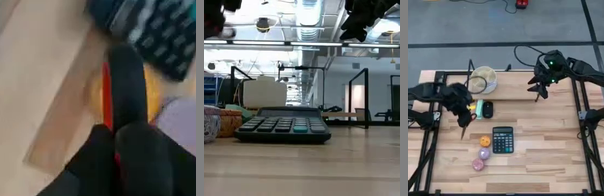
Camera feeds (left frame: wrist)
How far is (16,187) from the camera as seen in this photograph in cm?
30.9

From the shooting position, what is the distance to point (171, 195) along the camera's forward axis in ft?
0.218

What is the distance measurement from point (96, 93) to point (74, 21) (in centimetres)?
7.4

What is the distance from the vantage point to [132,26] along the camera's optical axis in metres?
0.317

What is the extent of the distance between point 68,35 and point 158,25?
0.090 metres

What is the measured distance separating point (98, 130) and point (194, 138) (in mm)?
274

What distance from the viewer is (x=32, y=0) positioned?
304mm

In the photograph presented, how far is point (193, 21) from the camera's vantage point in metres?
0.358

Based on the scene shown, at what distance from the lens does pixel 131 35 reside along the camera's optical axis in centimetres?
31.8

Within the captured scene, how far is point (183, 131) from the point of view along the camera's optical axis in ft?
1.130

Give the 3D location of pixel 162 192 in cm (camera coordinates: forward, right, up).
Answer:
(6.6, 1.2, -1.8)

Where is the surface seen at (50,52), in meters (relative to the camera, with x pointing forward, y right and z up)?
(0.315, -0.045, 0.043)

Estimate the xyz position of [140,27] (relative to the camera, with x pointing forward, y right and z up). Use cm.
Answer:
(32.3, 4.1, 6.8)

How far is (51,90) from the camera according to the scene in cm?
31.8

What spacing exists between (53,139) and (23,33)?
4.04 inches

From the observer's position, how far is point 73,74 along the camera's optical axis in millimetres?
327

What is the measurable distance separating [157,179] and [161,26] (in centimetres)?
28.8

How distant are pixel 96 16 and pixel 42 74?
7.3 centimetres
